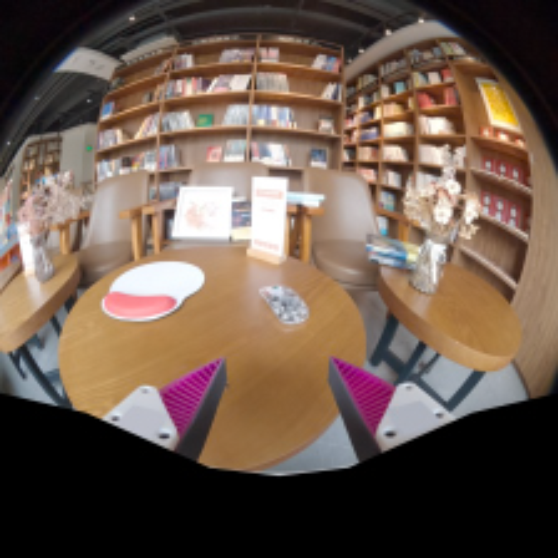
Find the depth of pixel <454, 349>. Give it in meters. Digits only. 0.311
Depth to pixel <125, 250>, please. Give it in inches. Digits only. 34.5
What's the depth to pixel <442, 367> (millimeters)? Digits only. 835
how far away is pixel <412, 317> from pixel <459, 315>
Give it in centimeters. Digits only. 15.2
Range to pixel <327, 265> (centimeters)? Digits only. 88.1
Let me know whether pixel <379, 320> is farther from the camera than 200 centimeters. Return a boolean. false
